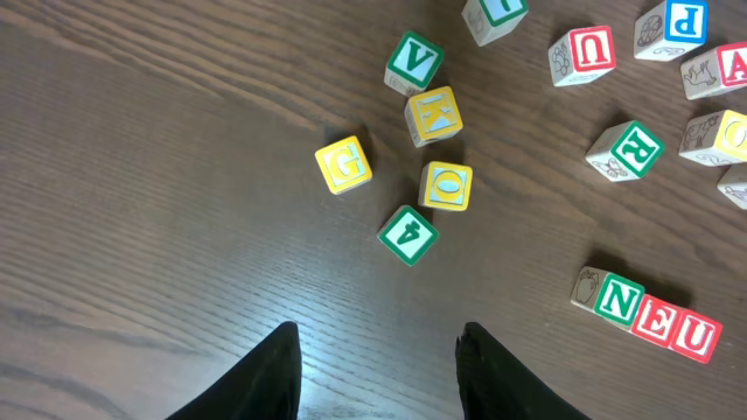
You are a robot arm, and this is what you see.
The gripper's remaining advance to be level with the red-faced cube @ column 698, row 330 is one hundred twenty-six millimetres.
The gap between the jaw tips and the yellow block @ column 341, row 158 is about one hundred seventy millimetres.
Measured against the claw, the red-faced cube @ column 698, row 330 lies right.
